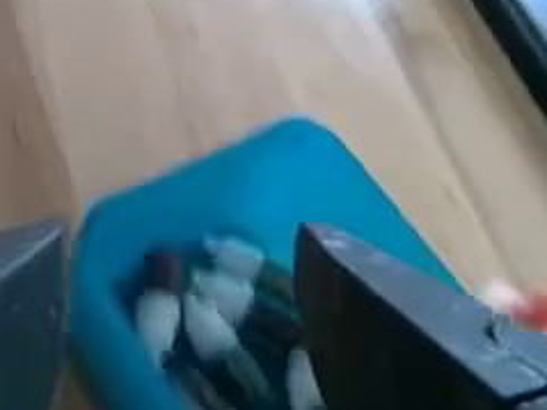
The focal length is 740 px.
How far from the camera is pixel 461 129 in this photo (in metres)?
0.459

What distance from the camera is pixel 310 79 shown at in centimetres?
42.1

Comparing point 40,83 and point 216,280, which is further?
point 40,83

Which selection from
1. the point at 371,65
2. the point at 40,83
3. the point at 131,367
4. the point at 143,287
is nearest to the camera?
the point at 131,367

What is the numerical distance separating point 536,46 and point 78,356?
1.257 ft

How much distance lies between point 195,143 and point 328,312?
269mm

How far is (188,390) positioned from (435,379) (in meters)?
0.221

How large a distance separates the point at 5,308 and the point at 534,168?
43.4 centimetres

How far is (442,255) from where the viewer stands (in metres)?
0.397

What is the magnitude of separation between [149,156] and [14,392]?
0.273 meters

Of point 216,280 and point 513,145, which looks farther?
point 513,145

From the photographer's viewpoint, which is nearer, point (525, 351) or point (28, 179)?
point (525, 351)

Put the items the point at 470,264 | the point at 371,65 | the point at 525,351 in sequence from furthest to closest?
the point at 371,65 → the point at 470,264 → the point at 525,351

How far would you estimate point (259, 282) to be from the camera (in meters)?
0.315

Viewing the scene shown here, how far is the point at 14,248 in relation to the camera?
0.090 metres

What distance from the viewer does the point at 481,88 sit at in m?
0.491

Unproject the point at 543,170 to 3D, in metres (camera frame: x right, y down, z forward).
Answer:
(0.153, -0.022, 0.472)

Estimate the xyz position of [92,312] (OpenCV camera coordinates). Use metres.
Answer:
(-0.057, 0.034, 0.230)

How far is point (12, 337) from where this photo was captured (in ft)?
0.243

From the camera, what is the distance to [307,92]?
416mm

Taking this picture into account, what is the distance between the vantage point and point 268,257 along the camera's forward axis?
32.7 cm

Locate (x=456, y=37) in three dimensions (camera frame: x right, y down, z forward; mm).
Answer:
(117, -111, 510)
